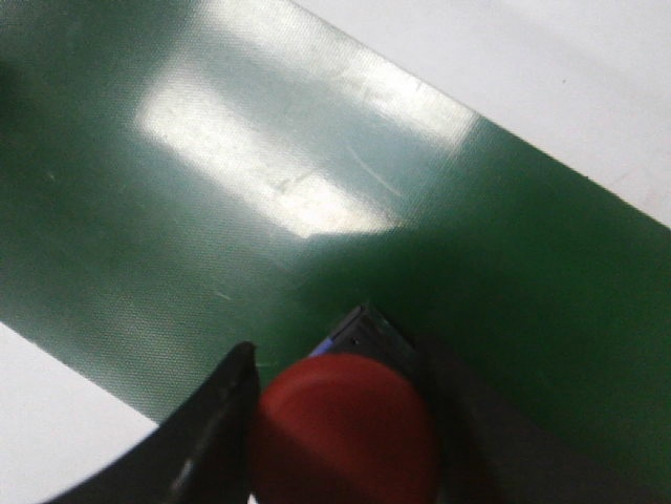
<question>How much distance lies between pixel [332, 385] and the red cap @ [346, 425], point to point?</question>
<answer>0.7cm</answer>
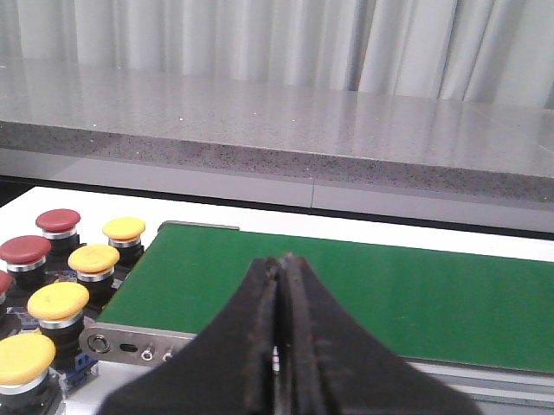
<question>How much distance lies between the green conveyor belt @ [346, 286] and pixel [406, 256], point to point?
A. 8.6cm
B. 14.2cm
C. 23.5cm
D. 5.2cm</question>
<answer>A. 8.6cm</answer>
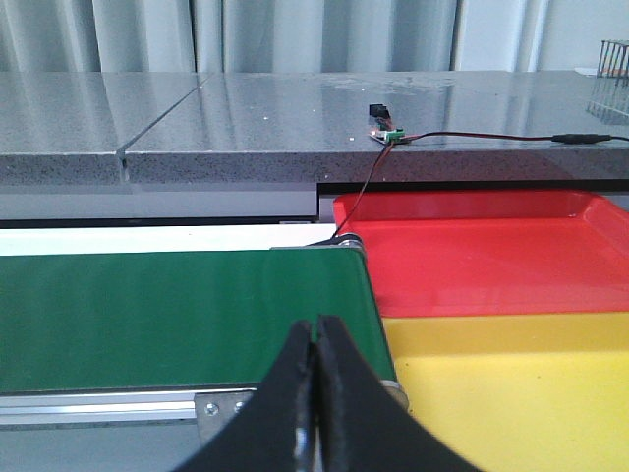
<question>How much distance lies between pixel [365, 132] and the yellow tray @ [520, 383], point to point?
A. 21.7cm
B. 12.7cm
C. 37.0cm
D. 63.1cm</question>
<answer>C. 37.0cm</answer>
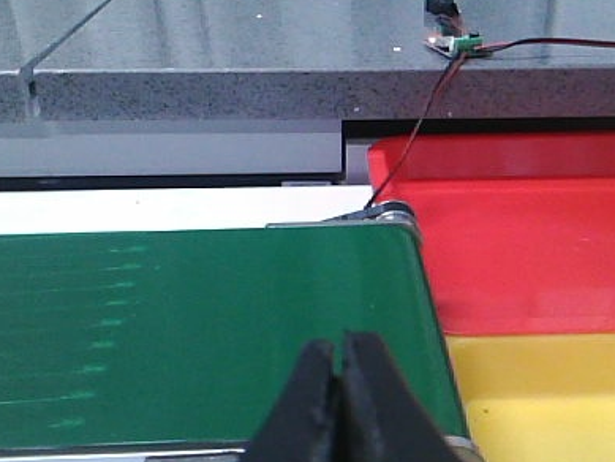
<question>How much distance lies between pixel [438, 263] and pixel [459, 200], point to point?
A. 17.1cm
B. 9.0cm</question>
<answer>B. 9.0cm</answer>
